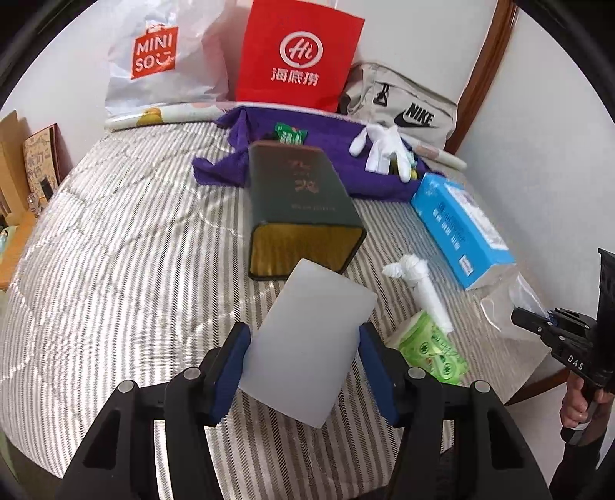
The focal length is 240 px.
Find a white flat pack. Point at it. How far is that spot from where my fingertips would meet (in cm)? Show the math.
Where the fingertips would meet: at (303, 328), depth ~ 13.1 cm
White flat pack: at (311, 339), depth ~ 11.5 cm
Forward = object depth - fingertip depth = 11.5 - 13.1 = -1.6 cm
Right of the fingertips ~ 0.4 cm
Down from the fingertips ~ 0.1 cm
Straight-line distance = sqrt(forward**2 + right**2 + down**2) = sqrt((-1.6)**2 + 0.4**2 + 0.1**2) = 1.7 cm
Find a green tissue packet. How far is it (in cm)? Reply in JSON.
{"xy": [431, 348], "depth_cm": 15.8}
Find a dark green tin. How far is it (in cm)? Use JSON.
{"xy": [300, 208], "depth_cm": 15.0}
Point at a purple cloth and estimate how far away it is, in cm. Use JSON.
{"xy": [331, 131], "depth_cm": 38.8}
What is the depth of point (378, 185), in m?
0.274
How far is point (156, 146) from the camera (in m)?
0.274
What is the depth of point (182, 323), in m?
0.149
